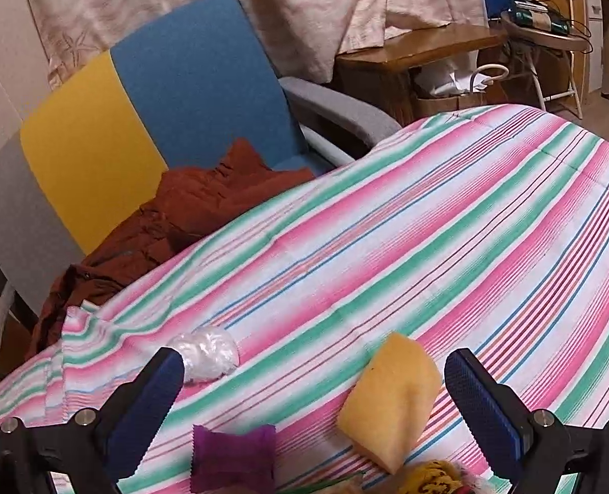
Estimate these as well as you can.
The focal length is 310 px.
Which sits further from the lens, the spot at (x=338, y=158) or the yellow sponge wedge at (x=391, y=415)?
The spot at (x=338, y=158)

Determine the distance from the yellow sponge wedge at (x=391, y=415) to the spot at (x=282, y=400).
10.5 cm

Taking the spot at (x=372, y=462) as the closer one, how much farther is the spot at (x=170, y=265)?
19.9 cm

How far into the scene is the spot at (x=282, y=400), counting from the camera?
21.7 cm

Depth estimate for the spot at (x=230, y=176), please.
60.8 cm

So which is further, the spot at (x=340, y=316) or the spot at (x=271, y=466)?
The spot at (x=340, y=316)

